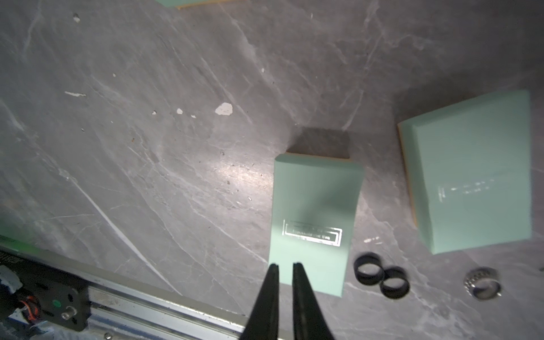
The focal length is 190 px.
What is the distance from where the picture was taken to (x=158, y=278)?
204 millimetres

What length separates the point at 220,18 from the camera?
124 millimetres

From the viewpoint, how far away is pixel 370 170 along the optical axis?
5.43 inches

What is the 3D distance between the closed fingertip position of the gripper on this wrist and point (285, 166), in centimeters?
5.4

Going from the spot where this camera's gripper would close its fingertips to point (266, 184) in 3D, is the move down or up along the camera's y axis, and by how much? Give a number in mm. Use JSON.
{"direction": "up", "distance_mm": 37}

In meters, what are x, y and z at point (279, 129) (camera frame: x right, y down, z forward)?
(0.000, -0.025, 0.139)

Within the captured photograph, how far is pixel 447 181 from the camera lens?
0.343 feet

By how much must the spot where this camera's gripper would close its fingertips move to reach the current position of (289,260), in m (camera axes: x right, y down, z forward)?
(0.006, 0.010, 0.037)

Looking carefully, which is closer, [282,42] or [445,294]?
[282,42]

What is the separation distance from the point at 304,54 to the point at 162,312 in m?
0.281

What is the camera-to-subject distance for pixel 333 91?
0.415ft

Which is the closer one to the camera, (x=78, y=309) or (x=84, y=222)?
(x=84, y=222)

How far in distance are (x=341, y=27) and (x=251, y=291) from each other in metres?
0.217

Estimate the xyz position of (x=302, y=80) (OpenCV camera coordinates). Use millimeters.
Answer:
(15, -53, 127)

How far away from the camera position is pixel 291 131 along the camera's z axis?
0.138m

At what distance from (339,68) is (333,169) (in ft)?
0.200

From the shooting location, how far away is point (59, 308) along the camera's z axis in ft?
0.723

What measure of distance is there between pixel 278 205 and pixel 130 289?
21.5 centimetres

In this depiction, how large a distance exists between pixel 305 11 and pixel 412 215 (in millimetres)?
150

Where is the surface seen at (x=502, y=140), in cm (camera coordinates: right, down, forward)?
(11.1, -1.2, 9.5)

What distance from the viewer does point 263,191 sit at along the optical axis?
156 millimetres

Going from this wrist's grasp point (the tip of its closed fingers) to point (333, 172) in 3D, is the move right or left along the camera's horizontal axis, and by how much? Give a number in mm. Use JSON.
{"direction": "right", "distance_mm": 30}

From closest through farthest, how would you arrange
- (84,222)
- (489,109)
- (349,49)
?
(489,109)
(349,49)
(84,222)

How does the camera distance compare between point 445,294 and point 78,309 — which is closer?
point 445,294

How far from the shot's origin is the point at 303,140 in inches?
5.46

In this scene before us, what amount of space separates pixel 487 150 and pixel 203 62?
17.4 cm

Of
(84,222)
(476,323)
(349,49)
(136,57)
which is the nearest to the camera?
(349,49)
